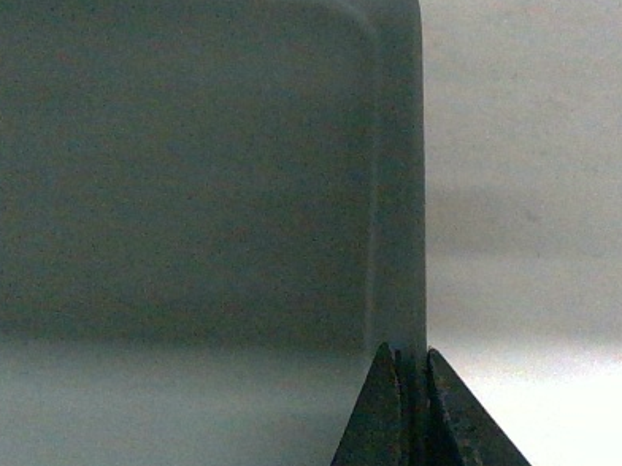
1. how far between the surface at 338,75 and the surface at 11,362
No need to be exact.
approx. 4 inches
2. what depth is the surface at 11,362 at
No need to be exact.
approx. 4 inches
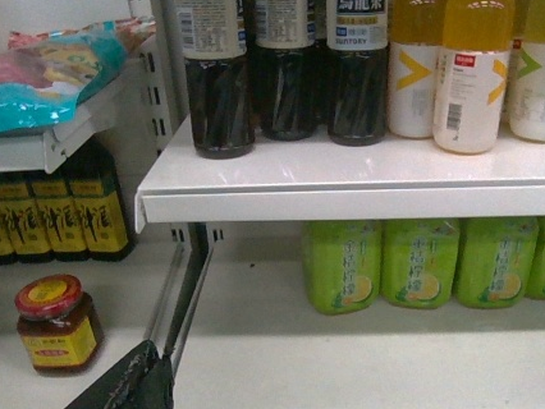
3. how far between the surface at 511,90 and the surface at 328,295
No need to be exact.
approx. 14 inches
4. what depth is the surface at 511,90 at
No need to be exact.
approx. 22 inches
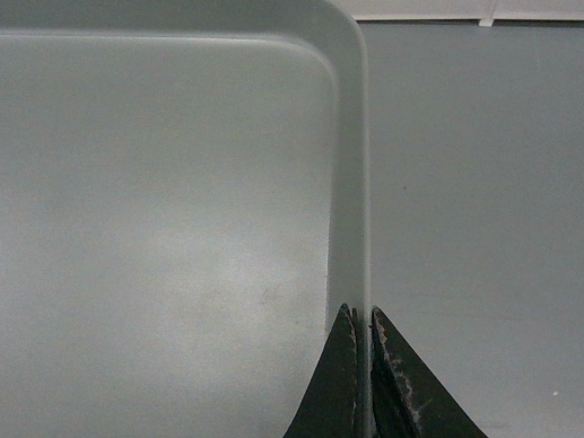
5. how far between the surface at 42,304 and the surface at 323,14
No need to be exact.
approx. 5 inches
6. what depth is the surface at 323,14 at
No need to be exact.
approx. 6 inches
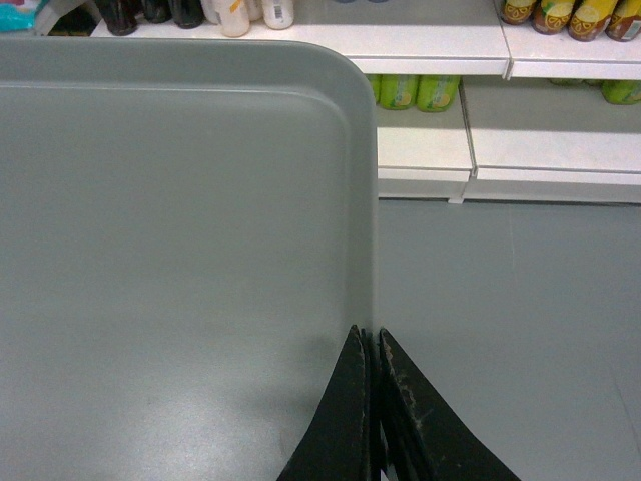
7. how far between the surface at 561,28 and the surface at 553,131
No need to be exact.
approx. 11 inches
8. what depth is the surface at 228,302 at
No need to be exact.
approx. 4 inches
